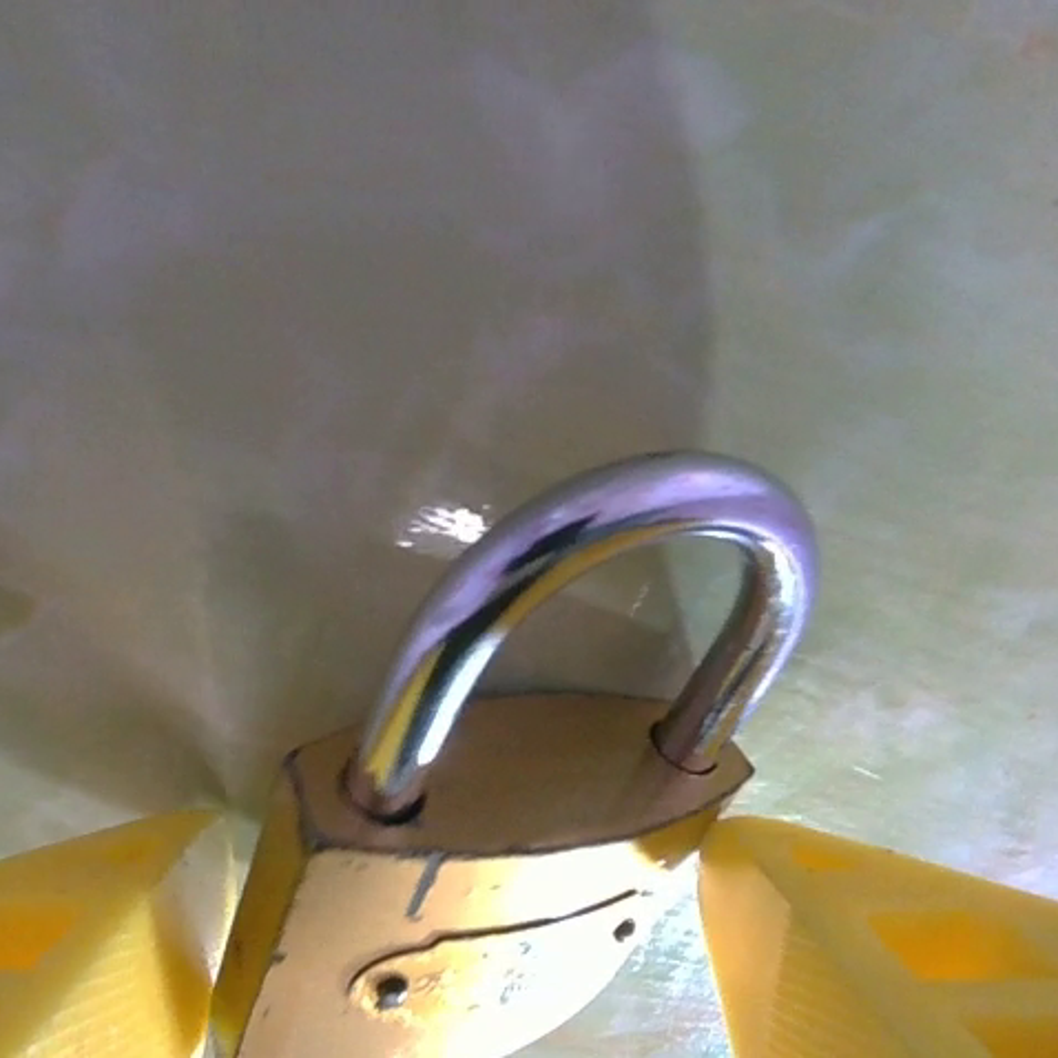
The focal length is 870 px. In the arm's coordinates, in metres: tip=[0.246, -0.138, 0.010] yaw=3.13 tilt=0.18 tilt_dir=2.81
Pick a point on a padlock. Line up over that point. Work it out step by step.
Padlock: pixel (479, 884)
Going straight down, the gripper lands at: (466, 798)
Gap right in the picture ≈ -0.002 m
Gap up in the picture ≈ 0.010 m, ignoring height (the point only appears below the landing spot because of the viewpoint)
Picture right, in the arm's axes = (cos(yaw), sin(yaw)) = (cos(3.13), sin(3.13)) = (-1.000, 0.012)
Picture up, in the arm's axes = (-sin(yaw), cos(yaw)) = (-0.012, -1.000)
Move = gap right × picture right + gap up × picture up = -0.002 × (-1.000, 0.012) + 0.010 × (-0.012, -1.000) = (0.002, -0.010) m
New position = tip + move = (0.246, -0.138) + (0.002, -0.010) = (0.248, -0.148) m
Distance to move = √(0.002² + (-0.010)²) = 0.010 m
Already lined up (within 0.02 m)? 0.010 < 0.02, so yes
